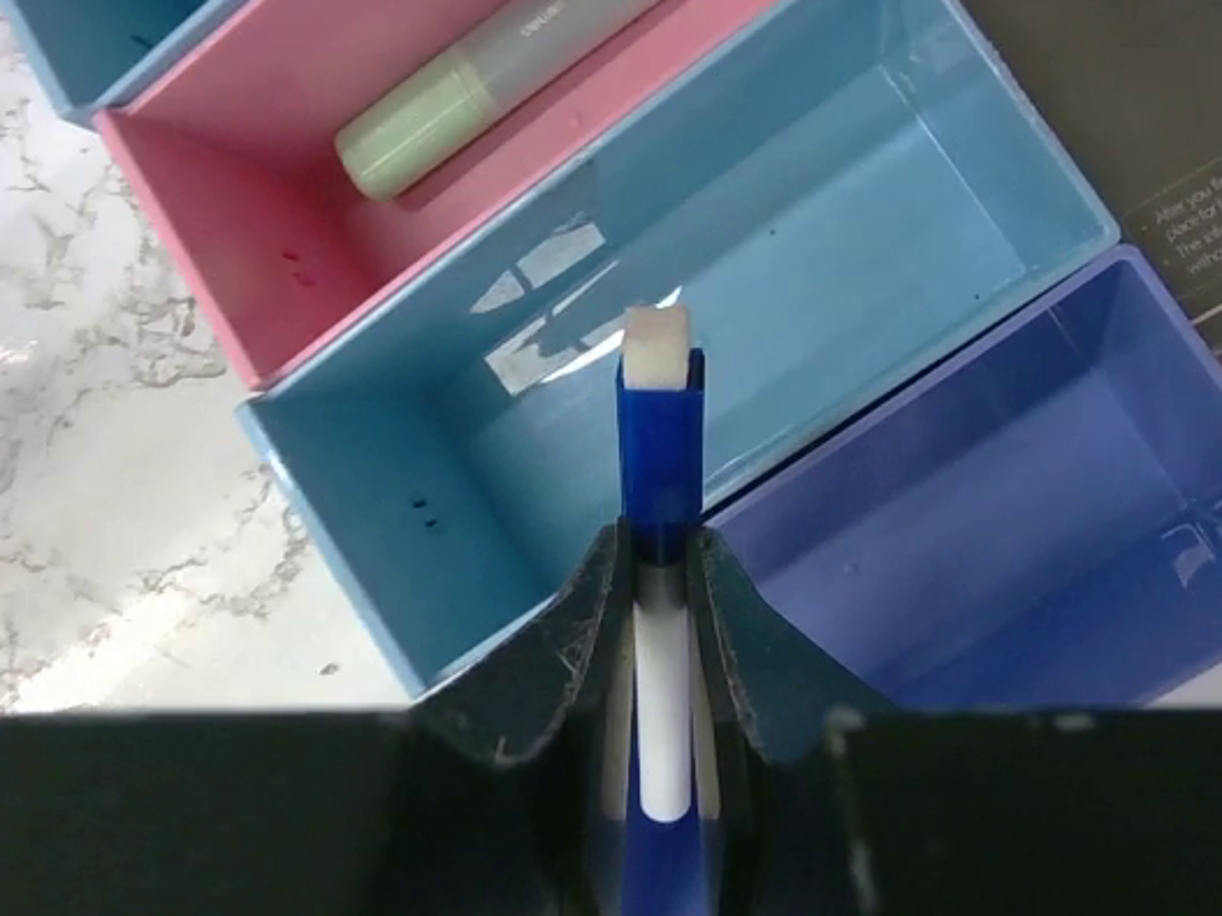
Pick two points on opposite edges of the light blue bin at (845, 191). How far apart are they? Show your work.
Physical size ≈ 16.4 cm
Edges: (330, 559), (1007, 78)
Size in the image = √((1007 − 330)² + (559 − 78)²) = 830 px
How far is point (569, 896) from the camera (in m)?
0.065
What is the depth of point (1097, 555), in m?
0.229
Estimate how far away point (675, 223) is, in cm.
24.6
